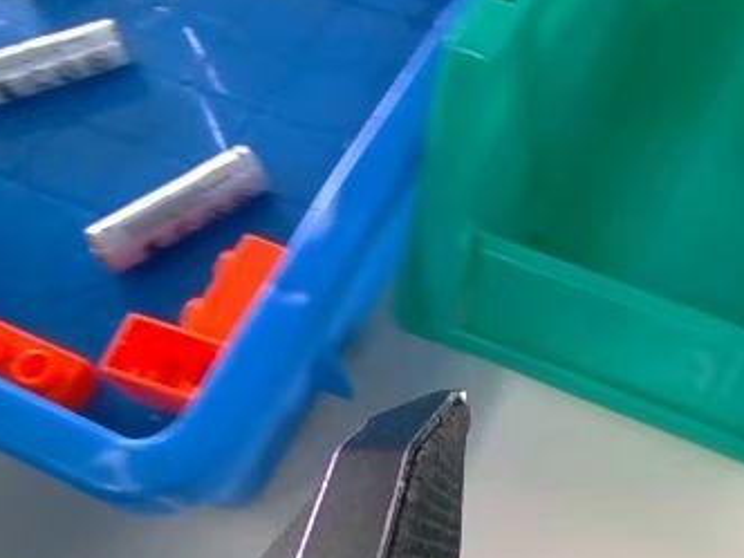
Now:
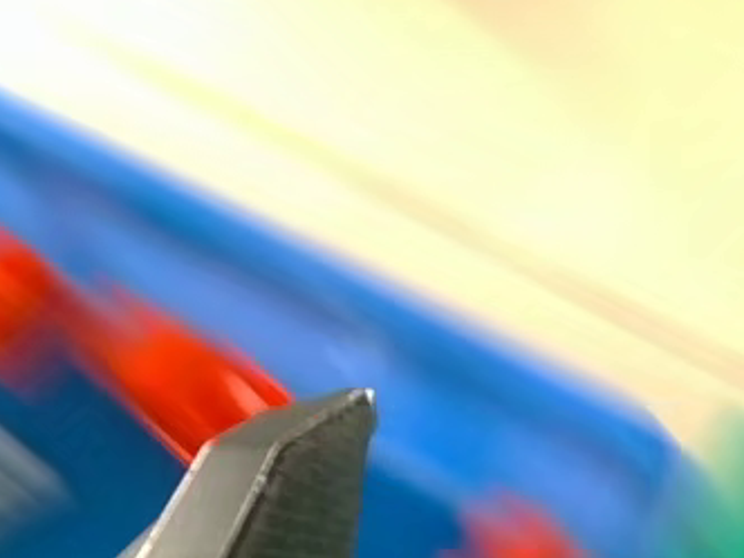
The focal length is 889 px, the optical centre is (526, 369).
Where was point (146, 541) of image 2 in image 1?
on the gripper
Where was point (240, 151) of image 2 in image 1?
out of view
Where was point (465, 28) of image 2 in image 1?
out of view
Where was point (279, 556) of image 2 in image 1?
on the gripper
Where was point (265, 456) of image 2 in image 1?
on the gripper
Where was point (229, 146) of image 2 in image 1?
out of view
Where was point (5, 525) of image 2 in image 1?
out of view
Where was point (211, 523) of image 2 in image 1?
on the gripper
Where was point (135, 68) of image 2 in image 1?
out of view
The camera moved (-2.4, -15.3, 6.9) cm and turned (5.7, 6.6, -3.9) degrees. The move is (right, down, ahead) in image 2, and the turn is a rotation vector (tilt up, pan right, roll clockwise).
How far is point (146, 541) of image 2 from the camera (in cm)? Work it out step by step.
Match in image 1: it moves with the camera, so can't triangulate
Depth by eye ≈ 6.7 cm
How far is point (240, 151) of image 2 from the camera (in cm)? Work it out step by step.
Match in image 1: out of view, so can't triangulate
Depth by eye ≈ 28.2 cm
